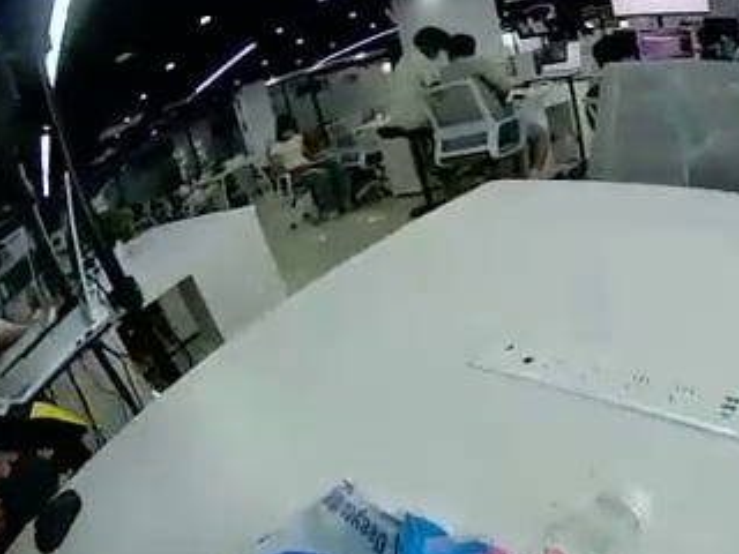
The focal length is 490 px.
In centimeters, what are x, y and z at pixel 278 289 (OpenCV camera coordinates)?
(-44.0, 4.7, 233.7)

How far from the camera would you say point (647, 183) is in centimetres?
93.0

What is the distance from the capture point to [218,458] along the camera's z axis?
50.5 centimetres

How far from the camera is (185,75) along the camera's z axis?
579.8 centimetres

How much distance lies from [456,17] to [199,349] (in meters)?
4.938

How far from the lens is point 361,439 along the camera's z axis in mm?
443

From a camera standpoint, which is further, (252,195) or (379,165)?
(252,195)

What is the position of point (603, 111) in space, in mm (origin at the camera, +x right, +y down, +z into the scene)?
(519, -422, 1029)

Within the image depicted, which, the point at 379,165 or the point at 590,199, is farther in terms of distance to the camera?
the point at 379,165

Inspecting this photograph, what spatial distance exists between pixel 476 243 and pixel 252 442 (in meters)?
0.484

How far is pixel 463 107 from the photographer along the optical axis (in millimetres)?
2984

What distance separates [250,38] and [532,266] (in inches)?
247.95

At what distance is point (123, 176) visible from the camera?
5565 mm

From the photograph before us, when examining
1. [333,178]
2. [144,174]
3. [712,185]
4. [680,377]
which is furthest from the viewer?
[144,174]

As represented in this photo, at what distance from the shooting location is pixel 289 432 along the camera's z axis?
49.8 cm

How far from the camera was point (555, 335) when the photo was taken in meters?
0.484

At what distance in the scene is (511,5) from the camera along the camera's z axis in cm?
335.7

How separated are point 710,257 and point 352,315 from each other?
0.502 m

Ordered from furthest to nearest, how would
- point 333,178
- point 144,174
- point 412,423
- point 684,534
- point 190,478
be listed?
1. point 144,174
2. point 333,178
3. point 190,478
4. point 412,423
5. point 684,534

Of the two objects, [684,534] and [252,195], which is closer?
[684,534]

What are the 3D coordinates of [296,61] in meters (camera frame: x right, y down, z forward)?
(-1.096, -2.859, 5.990)

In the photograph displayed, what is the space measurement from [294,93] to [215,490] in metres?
6.252

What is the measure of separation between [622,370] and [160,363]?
0.892 m
